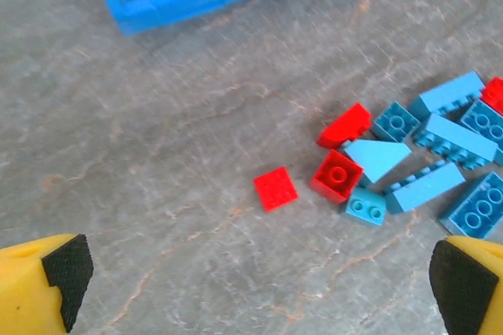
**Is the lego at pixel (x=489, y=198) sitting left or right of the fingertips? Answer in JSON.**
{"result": "right"}

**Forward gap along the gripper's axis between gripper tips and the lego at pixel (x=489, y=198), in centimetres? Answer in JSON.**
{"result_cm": 18.2}

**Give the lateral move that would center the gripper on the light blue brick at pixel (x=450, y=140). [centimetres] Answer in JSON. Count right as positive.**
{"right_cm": 17.0}

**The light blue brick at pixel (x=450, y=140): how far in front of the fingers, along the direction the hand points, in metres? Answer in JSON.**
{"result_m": 0.212}

